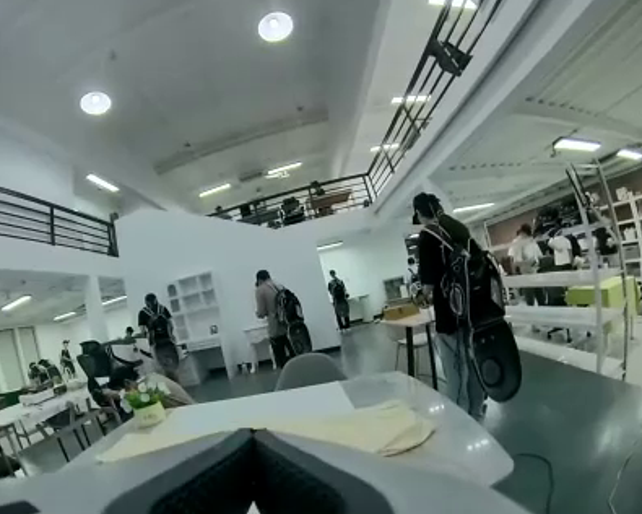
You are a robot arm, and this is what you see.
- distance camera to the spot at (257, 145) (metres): 7.7
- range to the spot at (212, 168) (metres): 7.9
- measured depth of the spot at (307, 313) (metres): 4.4
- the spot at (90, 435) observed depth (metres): 1.5
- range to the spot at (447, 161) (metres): 3.4
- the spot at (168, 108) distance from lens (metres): 5.2
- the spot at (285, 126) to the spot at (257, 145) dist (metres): 1.1
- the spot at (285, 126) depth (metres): 7.5
